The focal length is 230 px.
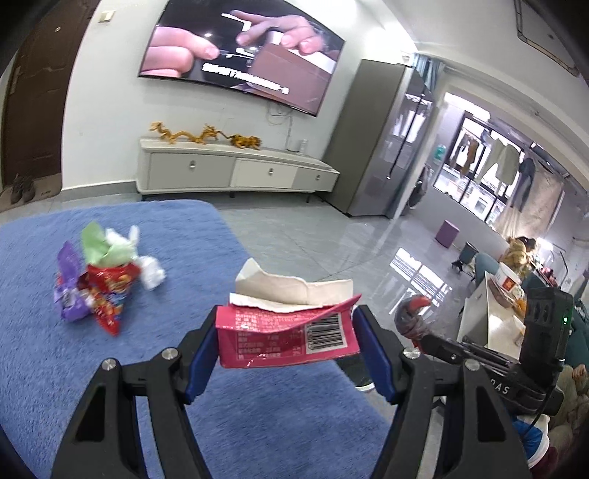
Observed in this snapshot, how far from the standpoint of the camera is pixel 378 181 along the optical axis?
2.241 metres

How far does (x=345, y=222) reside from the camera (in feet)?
7.079

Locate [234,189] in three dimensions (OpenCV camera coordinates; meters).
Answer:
(-0.412, -0.419, 1.560)

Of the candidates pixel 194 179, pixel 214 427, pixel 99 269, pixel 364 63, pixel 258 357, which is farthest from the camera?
pixel 364 63

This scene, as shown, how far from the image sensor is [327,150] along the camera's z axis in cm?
228.8

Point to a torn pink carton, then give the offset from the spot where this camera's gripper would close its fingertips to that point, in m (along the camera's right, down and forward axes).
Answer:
[287, 337], offset (-0.002, 0.010, -0.025)

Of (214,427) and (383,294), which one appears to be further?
(383,294)

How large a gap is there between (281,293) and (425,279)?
2.057 meters

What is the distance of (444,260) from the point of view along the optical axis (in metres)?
2.472

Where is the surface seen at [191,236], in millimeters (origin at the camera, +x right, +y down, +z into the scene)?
(-185, -21, 392)

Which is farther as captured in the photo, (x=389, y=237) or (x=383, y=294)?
(x=389, y=237)

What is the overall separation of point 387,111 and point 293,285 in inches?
88.24

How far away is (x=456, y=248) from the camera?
3.252 meters

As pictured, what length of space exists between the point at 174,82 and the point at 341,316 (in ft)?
5.224

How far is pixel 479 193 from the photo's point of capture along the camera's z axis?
114.56 inches

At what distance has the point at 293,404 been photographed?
0.687 ft

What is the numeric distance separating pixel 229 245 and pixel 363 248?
156.2cm

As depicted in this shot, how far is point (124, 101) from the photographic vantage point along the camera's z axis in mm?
863
